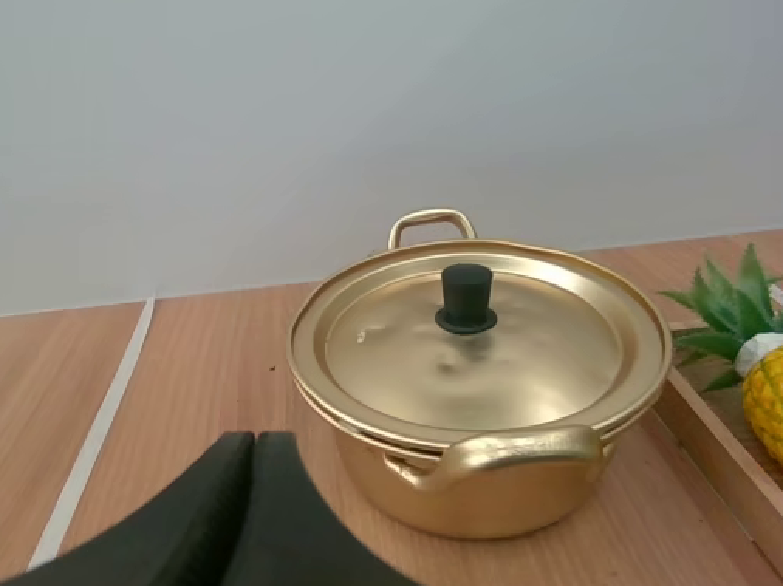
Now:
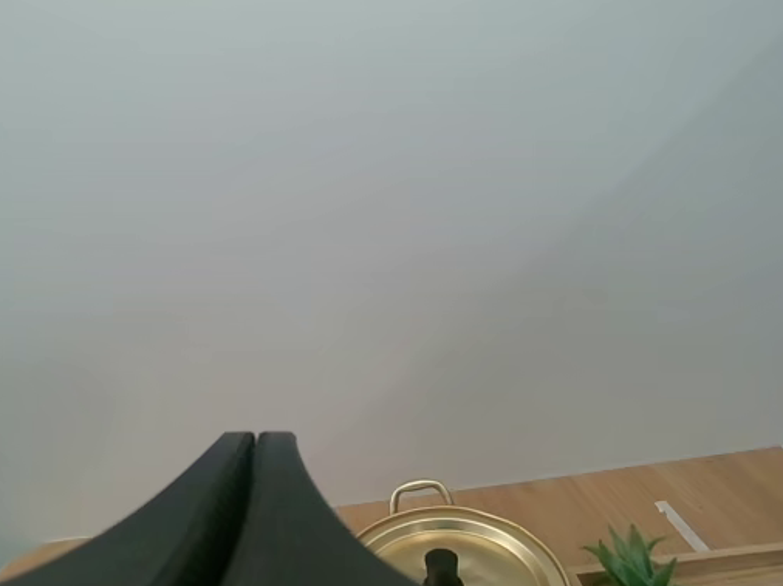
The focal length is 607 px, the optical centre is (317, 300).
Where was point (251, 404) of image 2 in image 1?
[205, 128]
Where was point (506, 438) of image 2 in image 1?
[547, 190]
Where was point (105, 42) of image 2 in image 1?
out of view
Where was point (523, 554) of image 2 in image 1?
[586, 291]
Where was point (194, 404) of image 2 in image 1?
[127, 126]
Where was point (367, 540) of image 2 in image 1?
[357, 277]
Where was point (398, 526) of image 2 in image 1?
[402, 262]
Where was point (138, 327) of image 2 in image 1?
out of view
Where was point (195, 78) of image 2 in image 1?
out of view
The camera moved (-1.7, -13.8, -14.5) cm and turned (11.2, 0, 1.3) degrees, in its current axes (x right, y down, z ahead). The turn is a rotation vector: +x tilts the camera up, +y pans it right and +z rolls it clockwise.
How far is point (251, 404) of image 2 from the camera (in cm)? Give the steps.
Match in image 1: (205, 128)
Lens distortion: small
Corrected for the turn = (205, 128) rotated by (-11.2, 0, -1.3) degrees = (206, 253)
Disparity in y = 253 - 404 = -151 px
Pixels from centre = 253 - 300 = -47 px
Depth = (focal length * move down - pixels from centre * move ahead) / disparity = (607 * (-13.8) - (-47) * (-14.5)) / (-151) = (-8376.6 - 681.5) / (-151) = -9058.1 / (-151) = 60.0 cm
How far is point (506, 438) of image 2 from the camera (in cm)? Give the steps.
Match in image 1: (547, 190)
Lens distortion: small
Corrected for the turn = (547, 190) rotated by (-11.2, 0, -1.3) degrees = (542, 305)
Disparity in y = 305 - 438 = -133 px
Pixels from centre = 305 - 300 = 5 px
Depth = (focal length * move down - pixels from centre * move ahead) / disparity = (607 * (-13.8) - 5 * (-14.5)) / (-133) = (-8376.6 - (-72.5)) / (-133) = -8304.1 / (-133) = 62.4 cm
